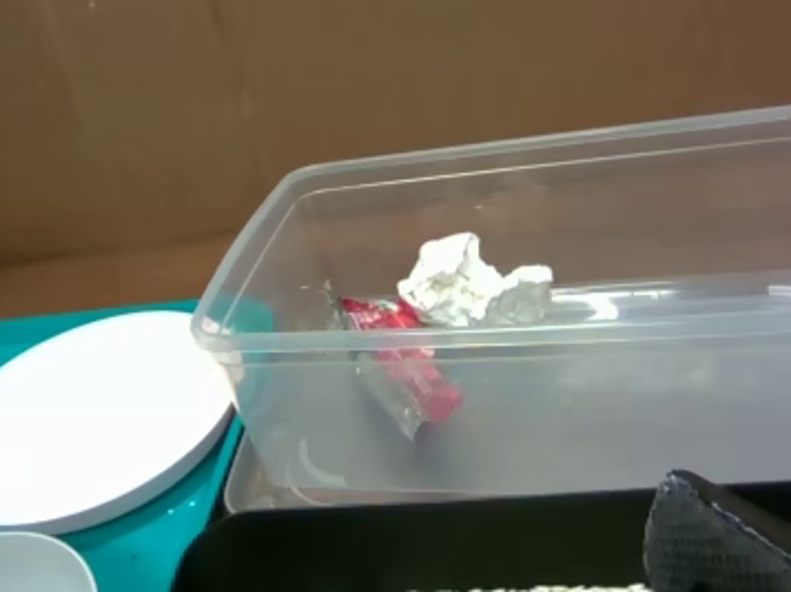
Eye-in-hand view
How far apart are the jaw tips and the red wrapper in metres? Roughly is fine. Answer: 0.19 m
